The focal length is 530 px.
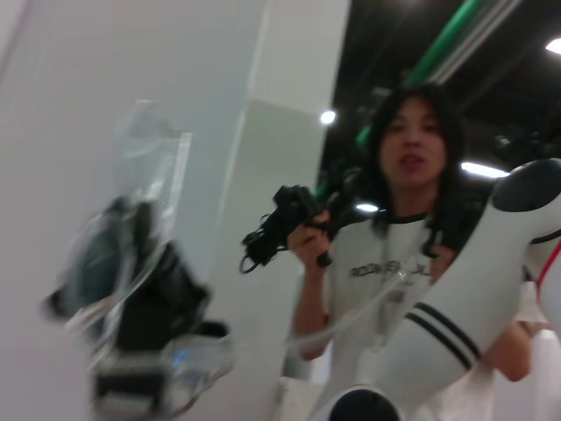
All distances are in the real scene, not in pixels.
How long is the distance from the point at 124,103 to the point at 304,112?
3.904 ft

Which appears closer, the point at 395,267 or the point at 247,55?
the point at 247,55

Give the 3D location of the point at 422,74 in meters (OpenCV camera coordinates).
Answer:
(0.937, -0.877, 3.421)

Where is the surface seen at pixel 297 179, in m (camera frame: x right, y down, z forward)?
(0.081, -0.119, 1.903)

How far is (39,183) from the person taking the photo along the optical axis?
31.46 inches

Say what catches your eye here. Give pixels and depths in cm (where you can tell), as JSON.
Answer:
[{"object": "person", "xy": [408, 228], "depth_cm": 115.1}, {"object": "clear glasses", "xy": [150, 167]}]

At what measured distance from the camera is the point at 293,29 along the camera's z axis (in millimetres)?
2069

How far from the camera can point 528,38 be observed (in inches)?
137.23

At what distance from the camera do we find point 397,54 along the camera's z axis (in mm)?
4148

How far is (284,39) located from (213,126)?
1.291 m

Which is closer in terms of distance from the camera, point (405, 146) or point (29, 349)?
point (29, 349)

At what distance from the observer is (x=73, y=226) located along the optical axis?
0.791 meters

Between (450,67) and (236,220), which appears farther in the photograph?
(450,67)

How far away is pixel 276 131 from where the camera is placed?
6.356 feet

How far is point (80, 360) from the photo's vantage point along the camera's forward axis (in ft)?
2.450

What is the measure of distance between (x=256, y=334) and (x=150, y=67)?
1.068 metres

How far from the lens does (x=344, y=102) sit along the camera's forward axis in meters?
4.588

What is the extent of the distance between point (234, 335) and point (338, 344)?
2.156 ft
